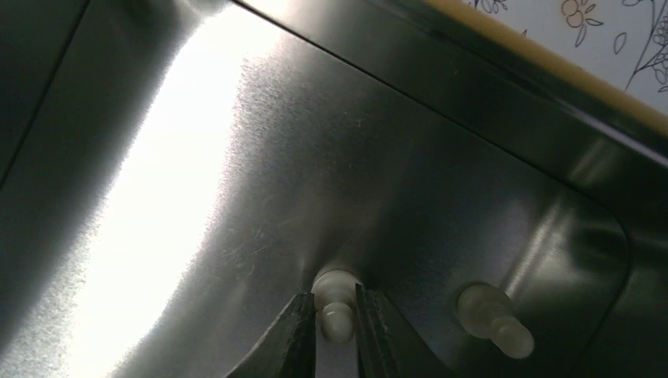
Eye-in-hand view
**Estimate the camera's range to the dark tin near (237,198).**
4.0 in

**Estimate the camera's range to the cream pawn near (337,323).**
3.3 in

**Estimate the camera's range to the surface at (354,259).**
4.0 in

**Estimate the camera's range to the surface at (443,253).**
4.0 in

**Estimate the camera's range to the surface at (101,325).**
4.1 in

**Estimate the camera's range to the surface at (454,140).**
3.9 in

